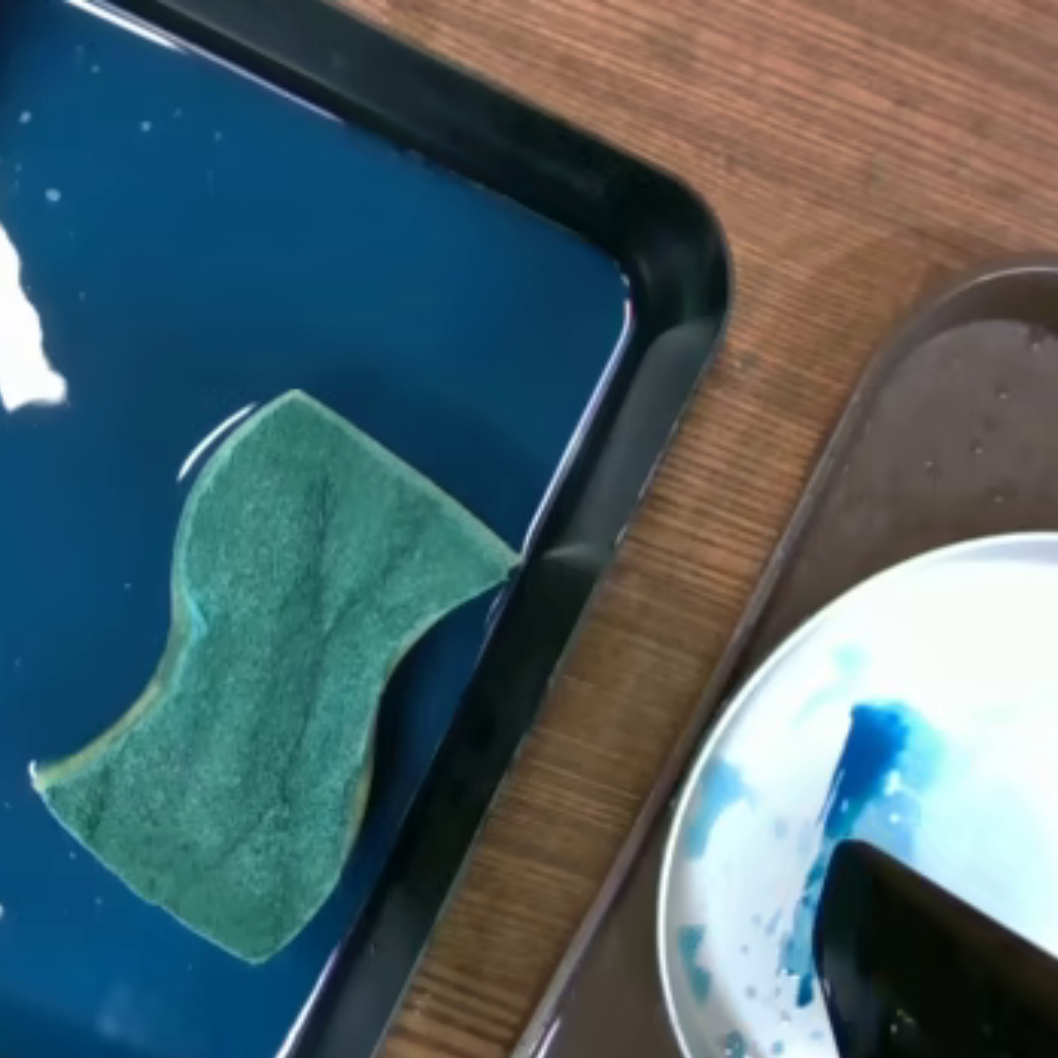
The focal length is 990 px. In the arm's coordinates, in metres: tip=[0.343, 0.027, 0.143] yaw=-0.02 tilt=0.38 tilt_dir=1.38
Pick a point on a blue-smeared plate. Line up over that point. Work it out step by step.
Blue-smeared plate: pixel (1038, 715)
Where the gripper would land: (347, 655)
Offset right in the picture ≈ 0.184 m
Offset up in the picture ≈ -0.021 m
Picture right, in the arm's axes = (cos(yaw), sin(yaw)) = (cos(-0.02), sin(-0.02)) = (1.000, -0.020)
Picture up, in the arm's axes = (-sin(yaw), cos(yaw)) = (0.020, 1.000)
Move = offset right * picture right + offset up * picture up = 0.184 * (1.000, -0.020) + (-0.021) * (0.020, 1.000) = (0.184, -0.025) m
New position = tip + move = (0.343, 0.027) + (0.184, -0.025) = (0.527, 0.002) m
Distance to move = sqrt(0.184^2 + (-0.025)^2) = 0.186 m
Already lined up (within 0.02 m)? 0.186 >= 0.02, so no
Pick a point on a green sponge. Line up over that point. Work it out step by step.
Green sponge: pixel (329, 557)
Where the gripper would land: (347, 655)
Offset right in the picture ≈ -0.003 m
Offset up in the picture ≈ 0.022 m
Picture right, in the arm's axes = (cos(yaw), sin(yaw)) = (cos(-0.02), sin(-0.02)) = (1.000, -0.020)
Picture up, in the arm's axes = (-sin(yaw), cos(yaw)) = (0.020, 1.000)
Move = offset right * picture right + offset up * picture up = -0.003 * (1.000, -0.020) + 0.022 * (0.020, 1.000) = (-0.003, 0.022) m
New position = tip + move = (0.343, 0.027) + (-0.003, 0.022) = (0.340, 0.049) m
Distance to move = sqrt((-0.003)^2 + 0.022^2) = 0.022 m
Already lined up (within 0.02 m)? 0.022 >= 0.02, so no
